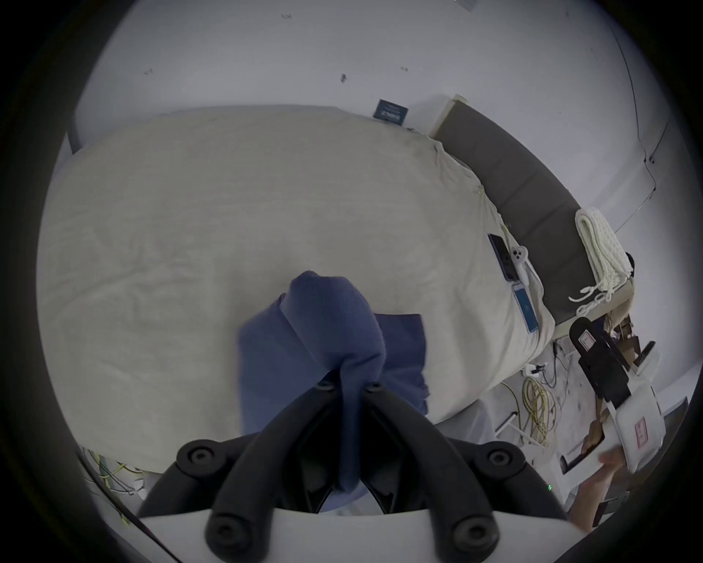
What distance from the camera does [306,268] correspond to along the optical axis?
315 mm

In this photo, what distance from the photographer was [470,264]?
45.9cm

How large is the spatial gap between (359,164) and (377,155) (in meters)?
0.114

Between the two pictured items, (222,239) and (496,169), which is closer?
(222,239)

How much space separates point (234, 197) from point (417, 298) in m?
0.390

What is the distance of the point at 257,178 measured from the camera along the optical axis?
14.58 inches

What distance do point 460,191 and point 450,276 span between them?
16.24 inches

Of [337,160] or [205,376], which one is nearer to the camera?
[205,376]

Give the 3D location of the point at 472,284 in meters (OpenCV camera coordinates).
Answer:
(0.278, 0.005, 0.430)

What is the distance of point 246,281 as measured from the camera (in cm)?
27.2

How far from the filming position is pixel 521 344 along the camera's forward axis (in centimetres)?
40.6

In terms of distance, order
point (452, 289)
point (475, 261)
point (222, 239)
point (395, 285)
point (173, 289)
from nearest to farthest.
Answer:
point (173, 289), point (222, 239), point (395, 285), point (452, 289), point (475, 261)

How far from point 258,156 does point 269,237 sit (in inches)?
10.35

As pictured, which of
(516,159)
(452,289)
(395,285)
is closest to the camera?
(395,285)

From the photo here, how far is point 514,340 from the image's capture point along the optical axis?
1.315ft

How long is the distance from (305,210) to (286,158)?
0.628 feet

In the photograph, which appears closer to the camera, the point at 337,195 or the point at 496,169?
the point at 337,195

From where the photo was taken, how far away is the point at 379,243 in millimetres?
389

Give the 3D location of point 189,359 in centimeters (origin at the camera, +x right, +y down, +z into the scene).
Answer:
(-20.4, 9.7, 19.7)

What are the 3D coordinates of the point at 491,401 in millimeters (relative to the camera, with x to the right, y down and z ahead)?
(763, 658, 851)

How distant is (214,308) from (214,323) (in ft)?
0.069

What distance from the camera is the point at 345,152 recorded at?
52.6 centimetres

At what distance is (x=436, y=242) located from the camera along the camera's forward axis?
0.450 meters
